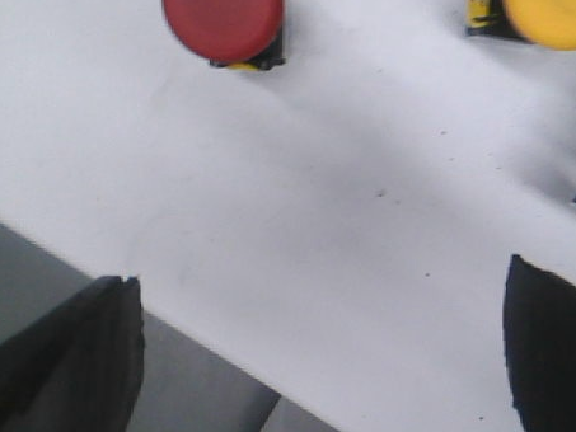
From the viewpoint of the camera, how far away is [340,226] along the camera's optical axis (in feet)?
0.907

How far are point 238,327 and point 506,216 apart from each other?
0.129 m

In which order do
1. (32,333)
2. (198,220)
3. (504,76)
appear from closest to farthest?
(32,333) → (504,76) → (198,220)

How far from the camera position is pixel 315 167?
0.272 m

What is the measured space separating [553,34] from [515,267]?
10.0 centimetres

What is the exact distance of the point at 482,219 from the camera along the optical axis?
270mm

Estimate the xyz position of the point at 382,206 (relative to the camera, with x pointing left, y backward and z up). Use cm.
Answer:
(-4.1, -27.3, 0.4)

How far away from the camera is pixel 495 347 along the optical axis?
281mm

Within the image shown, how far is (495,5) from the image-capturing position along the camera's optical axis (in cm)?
21.7

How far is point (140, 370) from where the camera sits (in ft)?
0.382

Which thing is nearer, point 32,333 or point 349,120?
point 32,333

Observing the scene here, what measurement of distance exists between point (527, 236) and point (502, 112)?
5.6 cm

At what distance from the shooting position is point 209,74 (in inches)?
10.57

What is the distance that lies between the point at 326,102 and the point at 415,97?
3.8 centimetres

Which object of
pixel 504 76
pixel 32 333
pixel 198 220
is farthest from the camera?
pixel 198 220

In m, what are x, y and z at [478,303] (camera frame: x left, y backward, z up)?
(-0.085, -0.277, -0.039)

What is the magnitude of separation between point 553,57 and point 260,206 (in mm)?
141

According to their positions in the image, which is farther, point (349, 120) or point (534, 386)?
point (349, 120)

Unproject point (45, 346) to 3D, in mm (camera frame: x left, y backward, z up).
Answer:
(32, -87, -17)

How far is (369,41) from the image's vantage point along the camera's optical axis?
0.260 metres

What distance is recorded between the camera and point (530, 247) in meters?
0.270

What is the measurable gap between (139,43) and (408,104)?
0.390 ft

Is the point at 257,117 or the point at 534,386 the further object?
the point at 257,117
